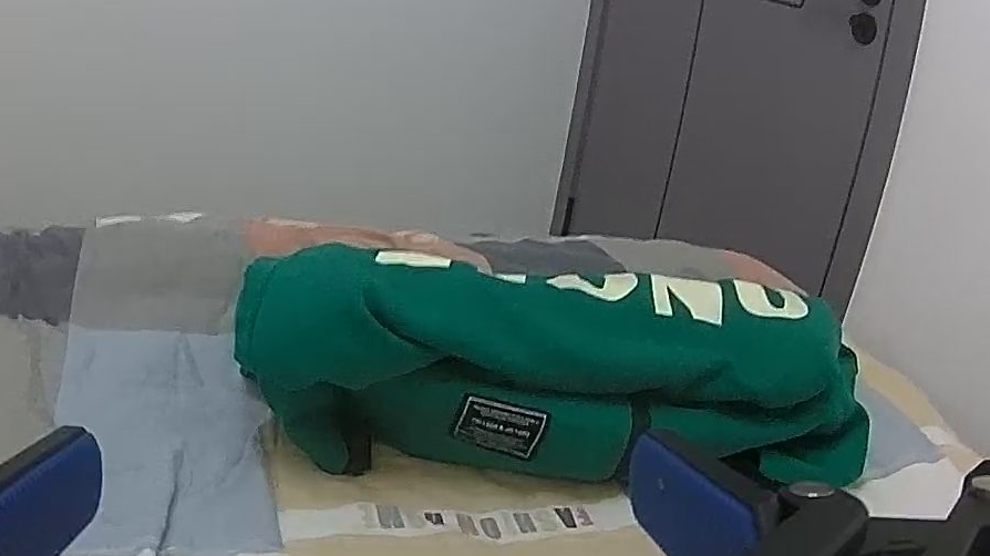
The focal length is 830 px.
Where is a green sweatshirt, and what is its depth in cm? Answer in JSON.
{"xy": [428, 354], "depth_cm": 52.9}
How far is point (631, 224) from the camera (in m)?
1.929
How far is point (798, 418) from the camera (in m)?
0.581
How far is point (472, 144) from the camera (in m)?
2.017
